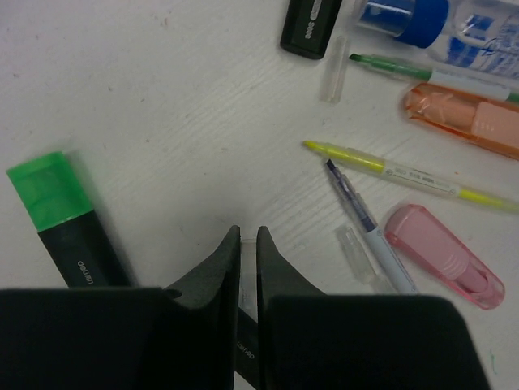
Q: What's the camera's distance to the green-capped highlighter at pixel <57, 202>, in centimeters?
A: Around 15 cm.
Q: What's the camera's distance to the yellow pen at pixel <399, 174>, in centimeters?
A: Around 17 cm.
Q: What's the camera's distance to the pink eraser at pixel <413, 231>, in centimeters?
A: Around 17 cm.
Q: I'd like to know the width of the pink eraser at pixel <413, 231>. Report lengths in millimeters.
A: 25 mm
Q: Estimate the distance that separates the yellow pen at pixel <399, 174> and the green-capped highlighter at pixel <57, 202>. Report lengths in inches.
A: Estimated: 7 in.
